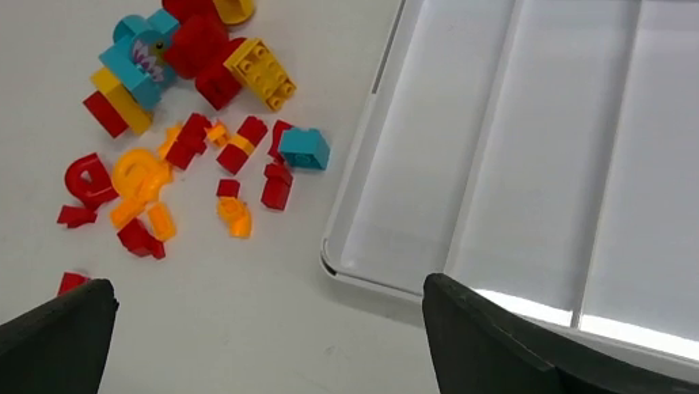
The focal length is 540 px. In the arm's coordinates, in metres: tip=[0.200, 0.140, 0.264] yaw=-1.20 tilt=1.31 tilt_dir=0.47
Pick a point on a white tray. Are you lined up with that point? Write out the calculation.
White tray: pixel (532, 160)
Going straight down, the gripper lands at: (410, 383)
Error right in the image ≈ 0.102 m
Error up in the image ≈ 0.144 m
Image right, in the arm's axes = (cos(yaw), sin(yaw)) = (cos(-1.20), sin(-1.20)) = (0.362, -0.932)
Image up, in the arm's axes = (-sin(yaw), cos(yaw)) = (0.932, 0.362)
Move = error right × image right + error up × image up = 0.102 × (0.362, -0.932) + 0.144 × (0.932, 0.362) = (0.171, -0.043) m
Target = tip + move = (0.200, 0.140) + (0.171, -0.043) = (0.371, 0.097) m
Distance to move = √(0.171² + (-0.043)²) = 0.176 m
Lined up (within 0.02 m)? 0.176 ≥ 0.02, so no
